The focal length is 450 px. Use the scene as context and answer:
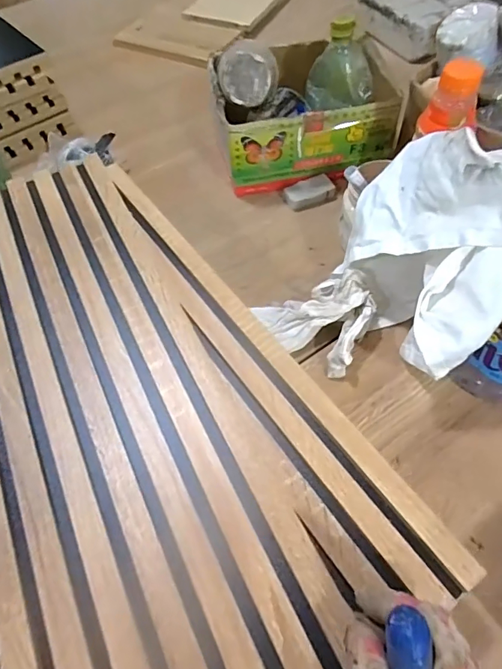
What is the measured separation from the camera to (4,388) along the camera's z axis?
0.380 meters

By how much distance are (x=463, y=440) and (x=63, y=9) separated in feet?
3.827

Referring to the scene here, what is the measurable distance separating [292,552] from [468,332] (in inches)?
9.25

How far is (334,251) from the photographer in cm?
59.2

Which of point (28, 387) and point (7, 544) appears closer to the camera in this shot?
point (7, 544)

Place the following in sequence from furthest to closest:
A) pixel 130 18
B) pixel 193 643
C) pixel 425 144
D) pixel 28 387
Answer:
pixel 130 18 > pixel 425 144 > pixel 28 387 > pixel 193 643

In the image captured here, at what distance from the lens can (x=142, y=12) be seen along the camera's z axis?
96.1cm

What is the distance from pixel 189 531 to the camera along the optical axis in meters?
0.312

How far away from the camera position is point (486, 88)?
57.3 cm

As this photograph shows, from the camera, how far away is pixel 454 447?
443 millimetres

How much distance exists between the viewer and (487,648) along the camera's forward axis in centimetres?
35.1

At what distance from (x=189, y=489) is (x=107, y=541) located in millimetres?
65

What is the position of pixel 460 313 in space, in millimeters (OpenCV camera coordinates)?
(184, -18, 395)

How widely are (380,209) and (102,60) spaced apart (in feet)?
2.306

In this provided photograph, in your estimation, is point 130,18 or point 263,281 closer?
point 263,281

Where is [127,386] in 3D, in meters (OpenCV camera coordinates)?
(-0.104, 0.044, 0.377)

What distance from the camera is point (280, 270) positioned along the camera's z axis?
0.588m

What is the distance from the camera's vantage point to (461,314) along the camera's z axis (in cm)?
39.5

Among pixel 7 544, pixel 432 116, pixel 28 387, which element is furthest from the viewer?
pixel 432 116

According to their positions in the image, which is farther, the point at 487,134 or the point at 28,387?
the point at 487,134

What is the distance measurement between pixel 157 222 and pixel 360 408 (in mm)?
308

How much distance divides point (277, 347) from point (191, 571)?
19.6 centimetres

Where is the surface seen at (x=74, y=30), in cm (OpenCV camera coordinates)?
(-36.5, -62.8, 93.1)
